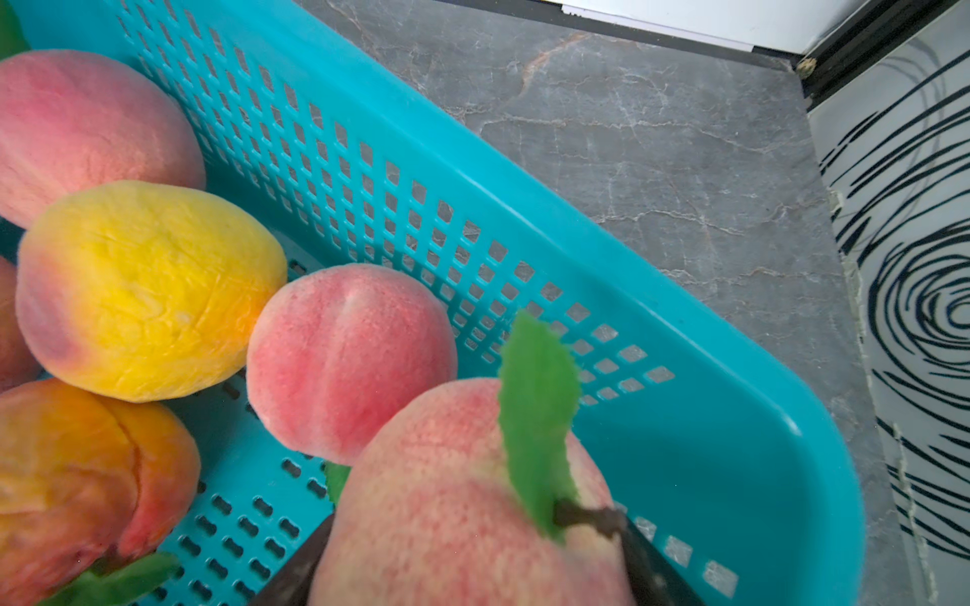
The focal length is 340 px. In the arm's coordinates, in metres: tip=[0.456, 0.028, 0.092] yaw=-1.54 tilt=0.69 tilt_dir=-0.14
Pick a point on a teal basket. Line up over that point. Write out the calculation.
Teal basket: pixel (712, 440)
Spot straight below the gripper: (454, 442)
Error right in the image ≈ 0.073 m
Error up in the image ≈ 0.013 m
Image right, in the arm's axes = (cos(yaw), sin(yaw)) = (cos(-1.54), sin(-1.54)) = (0.031, -1.000)
Image up, in the arm's axes = (-sin(yaw), cos(yaw)) = (1.000, 0.031)
Move = error right × image right + error up × image up = 0.073 × (0.031, -1.000) + 0.013 × (1.000, 0.031) = (0.015, -0.073) m
Target = tip + move = (0.456, 0.028) + (0.015, -0.073) = (0.471, -0.045) m
Length of the move = √(0.015² + (-0.073)²) = 0.075 m
Lined up before the move (within 0.02 m)? 0.075 ≥ 0.02, so no
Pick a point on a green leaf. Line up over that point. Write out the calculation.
Green leaf: pixel (119, 588)
Spot straight below the gripper: (454, 442)
Error right in the image ≈ -0.119 m
Error up in the image ≈ -0.037 m
Image right, in the arm's axes = (cos(yaw), sin(yaw)) = (cos(-1.54), sin(-1.54)) = (0.031, -1.000)
Image up, in the arm's axes = (-sin(yaw), cos(yaw)) = (1.000, 0.031)
Move = error right × image right + error up × image up = -0.119 × (0.031, -1.000) + (-0.037) × (1.000, 0.031) = (-0.041, 0.118) m
Target = tip + move = (0.456, 0.028) + (-0.041, 0.118) = (0.415, 0.146) m
Length of the move = √((-0.041)² + 0.118²) = 0.125 m
Lined up before the move (within 0.02 m)? 0.125 ≥ 0.02, so no
